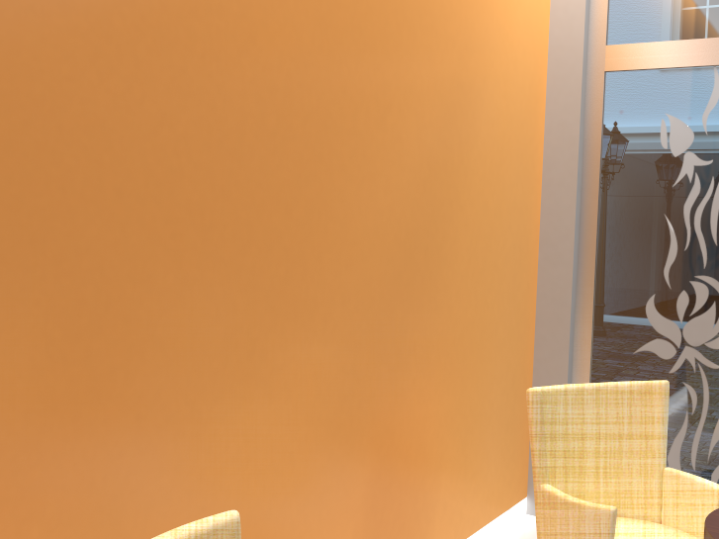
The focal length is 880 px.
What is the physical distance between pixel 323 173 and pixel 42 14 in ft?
4.02

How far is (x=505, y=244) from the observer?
178 inches

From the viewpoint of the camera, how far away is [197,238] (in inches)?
97.2

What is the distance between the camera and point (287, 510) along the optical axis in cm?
294

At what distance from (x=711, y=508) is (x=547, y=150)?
2.24 meters

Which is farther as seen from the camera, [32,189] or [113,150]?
[113,150]

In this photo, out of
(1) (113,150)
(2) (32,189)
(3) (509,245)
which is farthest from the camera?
(3) (509,245)

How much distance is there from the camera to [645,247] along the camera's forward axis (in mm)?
4740

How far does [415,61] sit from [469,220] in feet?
2.86

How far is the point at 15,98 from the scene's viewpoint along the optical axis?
1.92 metres

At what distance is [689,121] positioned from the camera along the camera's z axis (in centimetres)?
461

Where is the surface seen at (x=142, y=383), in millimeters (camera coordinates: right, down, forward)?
(-573, 300, 2320)

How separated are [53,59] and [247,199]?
0.80 metres

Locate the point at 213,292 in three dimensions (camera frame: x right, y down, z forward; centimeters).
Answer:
(-42, 7, 254)

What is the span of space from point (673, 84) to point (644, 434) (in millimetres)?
2021

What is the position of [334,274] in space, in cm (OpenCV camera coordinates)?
(-9, 2, 311)

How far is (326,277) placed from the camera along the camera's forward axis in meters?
3.06

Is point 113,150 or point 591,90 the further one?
point 591,90

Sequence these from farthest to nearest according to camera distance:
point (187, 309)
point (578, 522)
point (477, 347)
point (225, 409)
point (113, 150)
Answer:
point (477, 347) → point (578, 522) → point (225, 409) → point (187, 309) → point (113, 150)

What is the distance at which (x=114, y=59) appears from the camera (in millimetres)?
2159

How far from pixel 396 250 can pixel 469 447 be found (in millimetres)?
1262

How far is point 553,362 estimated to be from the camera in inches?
194

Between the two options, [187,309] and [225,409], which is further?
[225,409]
